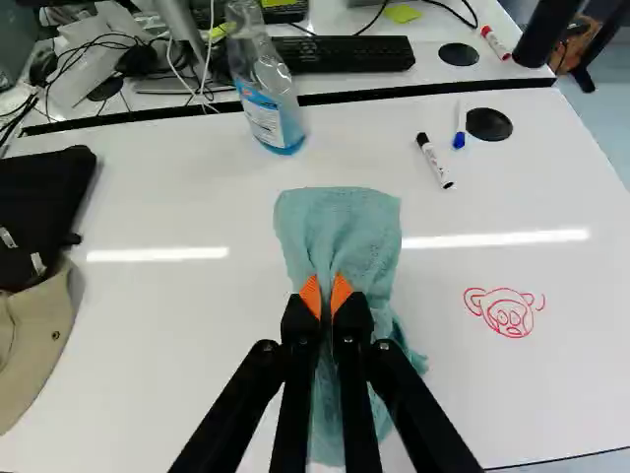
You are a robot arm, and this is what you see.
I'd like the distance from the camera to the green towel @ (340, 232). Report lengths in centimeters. ~15.5 cm
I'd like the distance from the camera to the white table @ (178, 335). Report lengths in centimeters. ~31.4 cm
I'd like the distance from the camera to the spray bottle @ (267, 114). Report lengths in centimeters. ~36.2 cm
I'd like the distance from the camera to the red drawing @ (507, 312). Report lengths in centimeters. ~30.6 cm
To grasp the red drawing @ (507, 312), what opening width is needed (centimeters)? ~8.8 cm
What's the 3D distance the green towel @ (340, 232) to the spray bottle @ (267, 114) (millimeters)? ~300 mm
